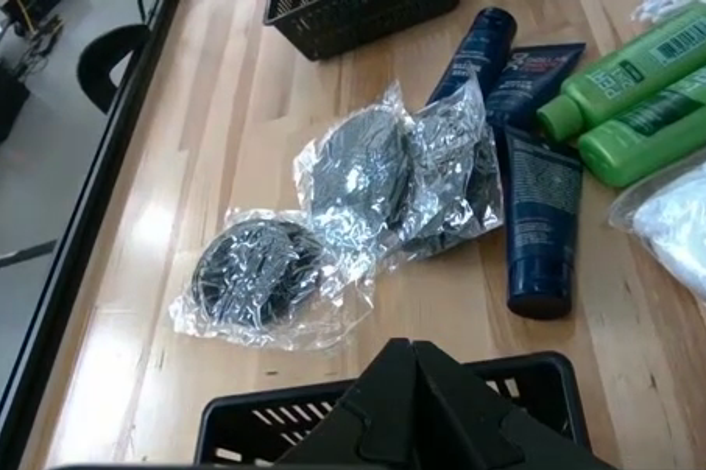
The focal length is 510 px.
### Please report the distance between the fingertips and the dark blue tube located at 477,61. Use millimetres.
259mm

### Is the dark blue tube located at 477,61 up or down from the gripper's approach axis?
up

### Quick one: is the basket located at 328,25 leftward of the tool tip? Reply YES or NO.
YES

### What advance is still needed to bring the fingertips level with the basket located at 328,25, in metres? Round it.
0.33m

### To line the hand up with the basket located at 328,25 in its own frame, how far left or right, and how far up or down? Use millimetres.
40mm left, 111mm up

